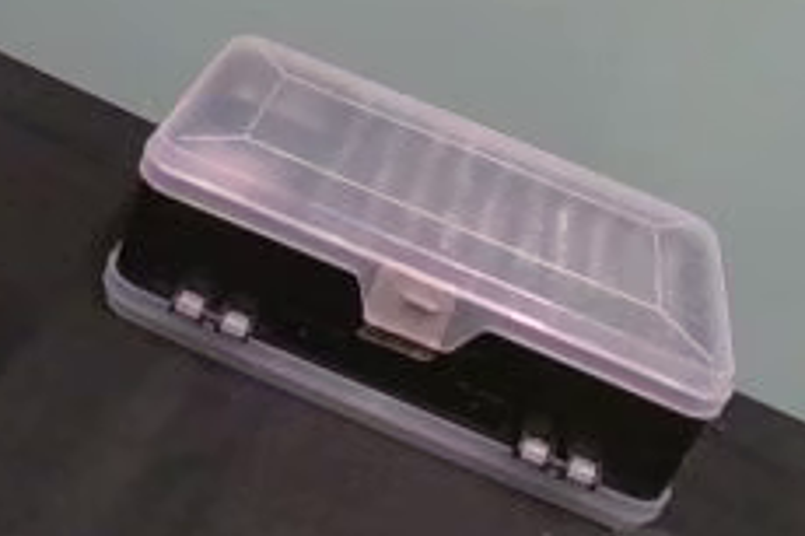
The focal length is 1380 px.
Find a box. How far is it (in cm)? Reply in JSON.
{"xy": [337, 236], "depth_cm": 33.3}
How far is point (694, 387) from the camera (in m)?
0.325
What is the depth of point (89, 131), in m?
0.432
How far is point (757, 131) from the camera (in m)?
0.651
